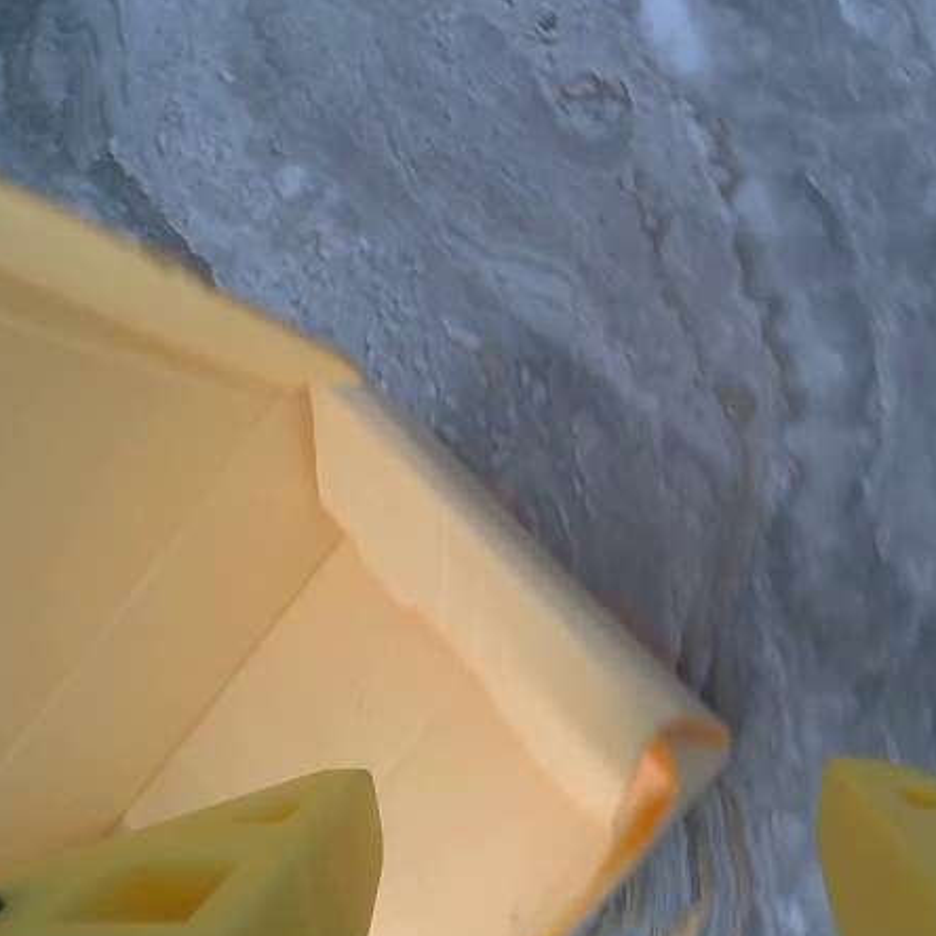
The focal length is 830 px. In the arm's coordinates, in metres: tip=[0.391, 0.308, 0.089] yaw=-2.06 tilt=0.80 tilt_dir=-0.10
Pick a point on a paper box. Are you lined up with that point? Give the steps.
Paper box: pixel (525, 618)
Going straight down, the gripper lands at: (683, 781)
Gap right in the picture ≈ -0.023 m
Gap up in the picture ≈ 0.025 m
Picture right, in the arm's axes = (cos(yaw), sin(yaw)) = (cos(-2.06), sin(-2.06)) = (-0.470, -0.883)
Picture up, in the arm's axes = (-sin(yaw), cos(yaw)) = (0.883, -0.470)
Move = gap right * picture right + gap up * picture up = -0.023 * (-0.470, -0.883) + 0.025 * (0.883, -0.470) = (0.033, 0.009) m
New position = tip + move = (0.391, 0.308) + (0.033, 0.009) = (0.424, 0.317) m
Length of the move = sqrt(0.033^2 + 0.009^2) = 0.034 m
Lined up (within 0.02 m)? 0.034 >= 0.02, so no
